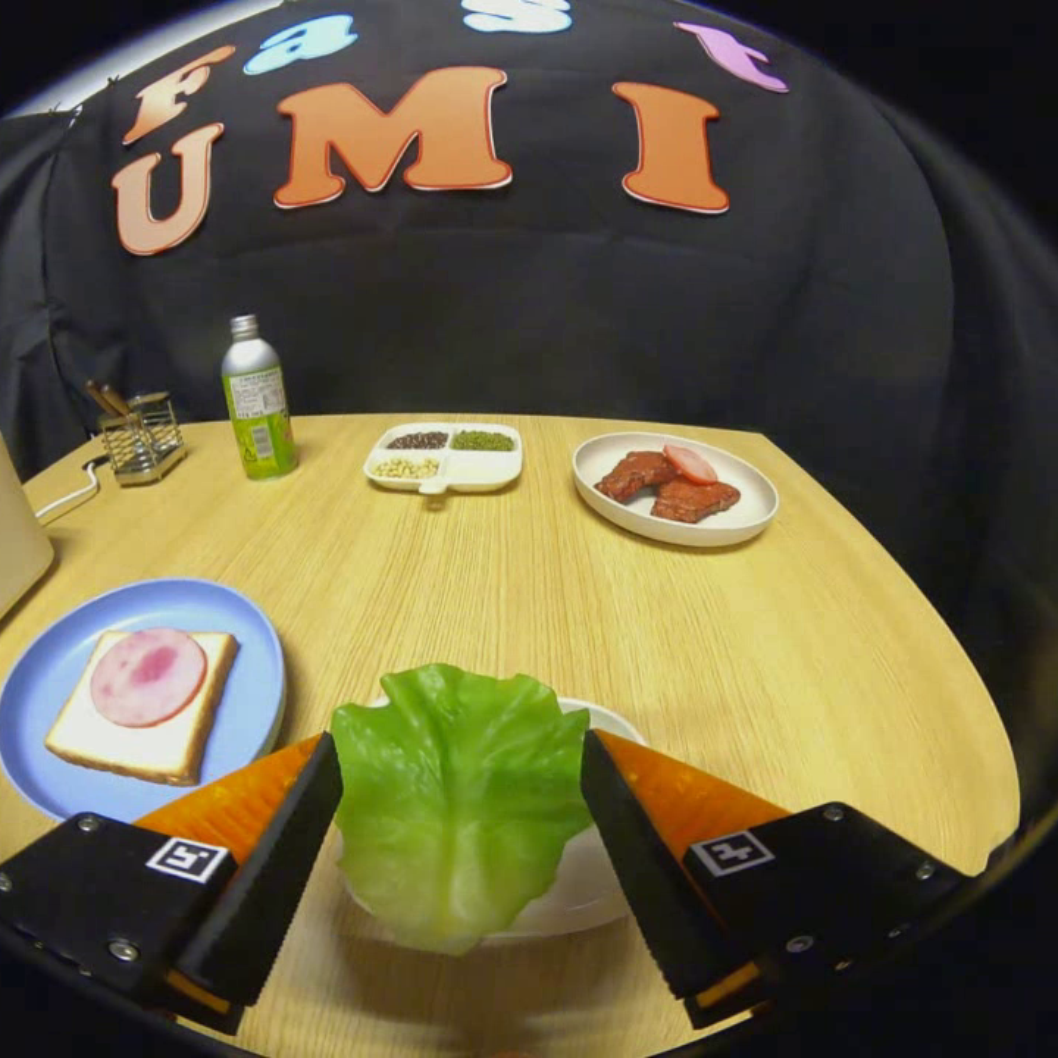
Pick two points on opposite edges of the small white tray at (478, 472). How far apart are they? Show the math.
Physical span ~ 16.2 cm
Edge pixels: (366, 458), (522, 458)
Apparent span = 522 - 366 = 156 px
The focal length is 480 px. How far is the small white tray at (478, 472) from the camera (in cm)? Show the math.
Depth = focal length * physical span / apparent span = 480 * 16.2 / 156 = 49.8 cm
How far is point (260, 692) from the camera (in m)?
0.236
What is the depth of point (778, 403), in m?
0.613
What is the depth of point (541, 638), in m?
0.287
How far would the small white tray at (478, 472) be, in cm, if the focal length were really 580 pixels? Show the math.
Depth = focal length * physical span / apparent span = 580 * 16.2 / 156 = 60.2 cm
